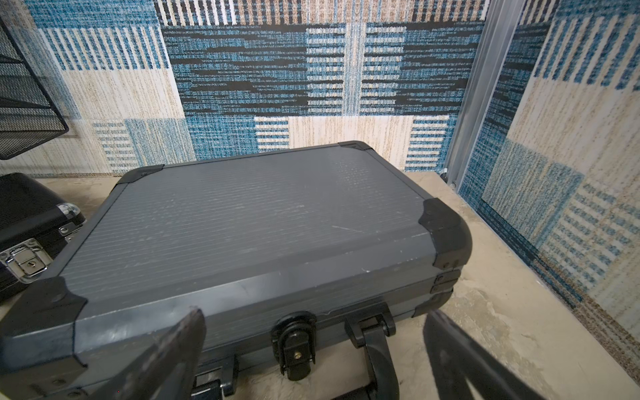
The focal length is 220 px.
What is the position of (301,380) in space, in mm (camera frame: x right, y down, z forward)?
(-12, 142, 188)

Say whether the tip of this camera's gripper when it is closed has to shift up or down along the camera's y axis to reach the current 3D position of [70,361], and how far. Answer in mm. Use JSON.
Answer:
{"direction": "down", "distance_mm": 32}

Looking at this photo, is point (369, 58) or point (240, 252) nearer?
point (240, 252)

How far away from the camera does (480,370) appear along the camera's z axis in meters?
0.066

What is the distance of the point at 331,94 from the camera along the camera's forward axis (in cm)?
43.8

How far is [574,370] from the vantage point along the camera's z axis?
188 mm

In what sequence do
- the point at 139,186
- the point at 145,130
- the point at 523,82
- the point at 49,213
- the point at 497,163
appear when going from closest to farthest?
the point at 139,186, the point at 49,213, the point at 523,82, the point at 497,163, the point at 145,130

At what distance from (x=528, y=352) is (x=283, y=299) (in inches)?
8.94

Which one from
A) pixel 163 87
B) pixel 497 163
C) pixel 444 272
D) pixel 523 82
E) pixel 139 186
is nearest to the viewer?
pixel 444 272

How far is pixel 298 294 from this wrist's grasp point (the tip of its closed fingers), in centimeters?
5.3

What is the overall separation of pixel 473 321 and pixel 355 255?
0.529 feet

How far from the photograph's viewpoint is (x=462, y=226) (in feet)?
0.600

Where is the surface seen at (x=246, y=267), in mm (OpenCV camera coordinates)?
(-46, 43, 150)

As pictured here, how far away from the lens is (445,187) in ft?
1.401

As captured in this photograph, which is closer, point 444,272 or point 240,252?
point 240,252

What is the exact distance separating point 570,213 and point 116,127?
775mm

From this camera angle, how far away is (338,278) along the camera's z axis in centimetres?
15.2

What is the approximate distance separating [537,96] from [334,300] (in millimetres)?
390

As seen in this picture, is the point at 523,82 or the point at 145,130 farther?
the point at 145,130

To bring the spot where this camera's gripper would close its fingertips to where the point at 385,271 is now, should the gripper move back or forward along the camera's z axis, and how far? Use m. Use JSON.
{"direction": "forward", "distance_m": 0.066}

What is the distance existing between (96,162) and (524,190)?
82.7 cm

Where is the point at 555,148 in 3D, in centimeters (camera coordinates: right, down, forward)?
(31.2, -6.0, 29.2)

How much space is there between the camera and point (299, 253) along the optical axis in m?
0.159

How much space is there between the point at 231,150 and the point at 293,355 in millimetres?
424

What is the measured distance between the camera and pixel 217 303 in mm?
136

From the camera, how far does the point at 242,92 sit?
43.9 centimetres

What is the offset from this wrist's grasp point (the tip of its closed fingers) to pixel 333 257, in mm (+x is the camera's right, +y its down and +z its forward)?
(11, -12, 61)
